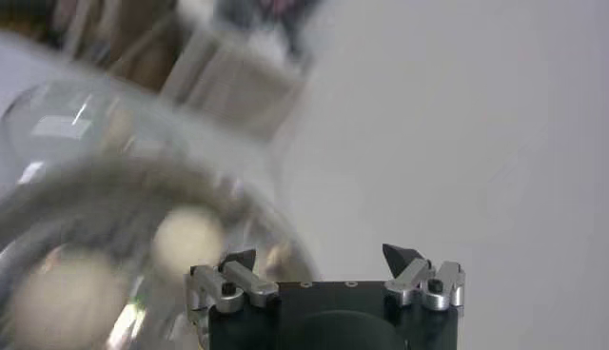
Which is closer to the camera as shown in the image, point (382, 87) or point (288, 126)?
point (382, 87)

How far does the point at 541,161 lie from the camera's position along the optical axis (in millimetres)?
414

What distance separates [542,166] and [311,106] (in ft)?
1.737

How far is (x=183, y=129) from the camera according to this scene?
708mm

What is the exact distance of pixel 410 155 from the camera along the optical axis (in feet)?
1.849

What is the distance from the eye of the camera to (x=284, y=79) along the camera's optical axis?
0.865 m

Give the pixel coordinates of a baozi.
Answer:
(185, 238)

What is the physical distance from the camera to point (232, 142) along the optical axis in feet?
2.618

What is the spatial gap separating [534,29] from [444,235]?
13.40 inches

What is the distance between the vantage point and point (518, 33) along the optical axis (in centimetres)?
48.5

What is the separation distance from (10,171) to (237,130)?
492mm

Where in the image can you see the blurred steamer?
(57, 200)

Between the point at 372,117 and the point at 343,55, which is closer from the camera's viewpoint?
the point at 372,117

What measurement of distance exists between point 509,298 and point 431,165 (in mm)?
225

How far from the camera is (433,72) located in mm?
577

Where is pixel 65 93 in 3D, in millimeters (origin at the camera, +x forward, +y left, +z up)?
(569, 443, 160)

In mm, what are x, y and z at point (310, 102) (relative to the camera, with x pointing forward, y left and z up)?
(822, -10, 206)

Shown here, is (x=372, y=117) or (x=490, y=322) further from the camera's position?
(x=372, y=117)

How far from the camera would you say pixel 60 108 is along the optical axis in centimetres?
54.3
